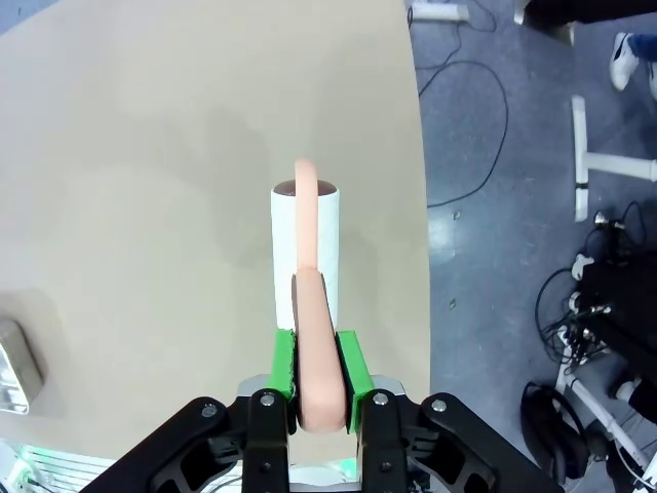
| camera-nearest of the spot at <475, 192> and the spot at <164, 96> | the spot at <164, 96> |
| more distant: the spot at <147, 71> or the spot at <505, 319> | the spot at <505, 319> |
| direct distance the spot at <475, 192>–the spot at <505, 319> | 51.7 cm |
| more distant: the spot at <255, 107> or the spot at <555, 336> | the spot at <555, 336> |
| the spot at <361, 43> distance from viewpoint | 30.0 cm |
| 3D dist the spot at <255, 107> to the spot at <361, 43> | 11.4 cm |
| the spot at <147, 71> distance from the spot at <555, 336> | 163.9 cm |
